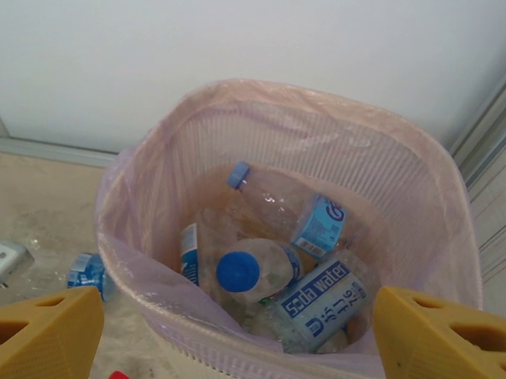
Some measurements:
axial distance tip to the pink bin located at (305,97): 26 centimeters.
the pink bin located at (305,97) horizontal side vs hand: Right.
